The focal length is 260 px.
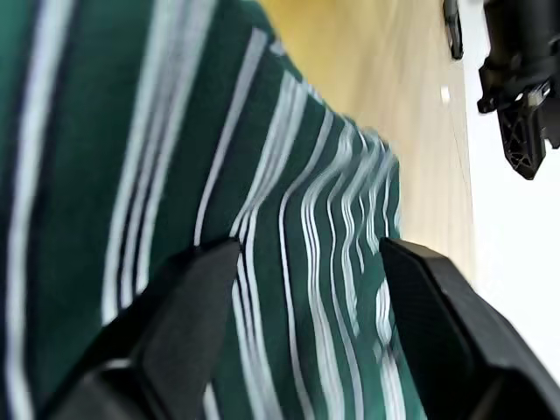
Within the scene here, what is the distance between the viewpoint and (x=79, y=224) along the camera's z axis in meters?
0.08

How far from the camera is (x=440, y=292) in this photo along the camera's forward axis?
62 mm

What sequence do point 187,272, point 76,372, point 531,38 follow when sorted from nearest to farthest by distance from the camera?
point 76,372, point 187,272, point 531,38

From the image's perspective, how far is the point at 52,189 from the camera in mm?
73

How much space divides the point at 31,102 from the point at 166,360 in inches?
2.95

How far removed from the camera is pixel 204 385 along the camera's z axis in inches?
2.89

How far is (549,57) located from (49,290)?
1.065 ft

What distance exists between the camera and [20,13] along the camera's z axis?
6.5 centimetres

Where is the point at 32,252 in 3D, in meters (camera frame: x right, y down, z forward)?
(-0.067, 0.007, 0.071)

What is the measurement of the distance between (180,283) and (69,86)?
65 millimetres

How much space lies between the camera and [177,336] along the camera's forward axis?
62 millimetres

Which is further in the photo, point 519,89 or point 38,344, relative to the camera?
point 519,89

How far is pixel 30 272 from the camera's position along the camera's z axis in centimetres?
7.0

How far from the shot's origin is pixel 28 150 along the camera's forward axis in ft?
0.23

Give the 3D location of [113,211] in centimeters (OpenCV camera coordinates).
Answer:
(-5.3, -0.4, 8.4)

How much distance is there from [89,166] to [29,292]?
0.04 m

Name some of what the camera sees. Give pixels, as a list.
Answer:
- table (367, 61)
- striped shirt (132, 130)

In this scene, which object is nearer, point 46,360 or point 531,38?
point 46,360
